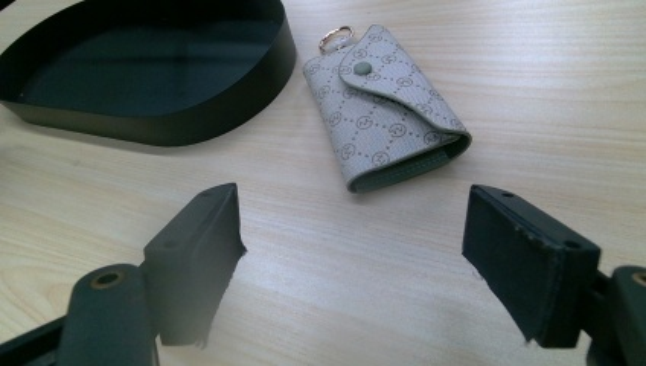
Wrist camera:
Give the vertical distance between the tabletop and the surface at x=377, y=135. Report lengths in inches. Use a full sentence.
Measured up from the tabletop, the surface at x=377, y=135 is at 0.8 inches.
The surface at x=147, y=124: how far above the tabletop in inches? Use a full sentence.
Measured up from the tabletop, the surface at x=147, y=124 is at 0.9 inches.
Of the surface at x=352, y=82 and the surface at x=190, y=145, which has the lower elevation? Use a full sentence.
Of the surface at x=352, y=82 and the surface at x=190, y=145, the surface at x=190, y=145 is lower.
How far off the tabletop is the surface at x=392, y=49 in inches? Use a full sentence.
The surface at x=392, y=49 is 0.9 inches above the tabletop.
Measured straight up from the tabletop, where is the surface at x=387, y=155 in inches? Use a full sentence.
The surface at x=387, y=155 is 0.8 inches above the tabletop.
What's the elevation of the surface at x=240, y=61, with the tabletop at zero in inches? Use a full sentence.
Relative to the tabletop, the height of the surface at x=240, y=61 is 0.0 inches.
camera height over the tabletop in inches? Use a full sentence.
The lens's height over the tabletop is 5.9 inches.
